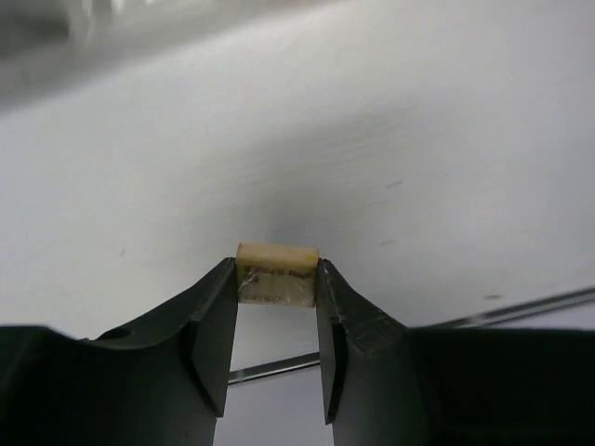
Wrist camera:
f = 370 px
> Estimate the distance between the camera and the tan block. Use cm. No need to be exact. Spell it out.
thirteen centimetres
